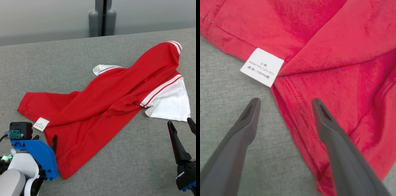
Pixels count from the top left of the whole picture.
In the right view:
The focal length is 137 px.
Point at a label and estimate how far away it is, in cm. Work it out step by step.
Location: (261, 67)
Edges: (248, 59), (277, 74)
Span in the image = sqrt((277 - 248)^2 + (74 - 59)^2) = 33 px
Physical span: about 2.6 cm
Depth = focal length * physical span / span in the image = 137 * 2.6 / 33 = 10.8 cm
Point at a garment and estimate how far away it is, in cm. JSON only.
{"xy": [349, 66], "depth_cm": 13.5}
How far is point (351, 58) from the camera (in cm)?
12.4
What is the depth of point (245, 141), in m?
0.076
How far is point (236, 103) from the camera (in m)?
0.112
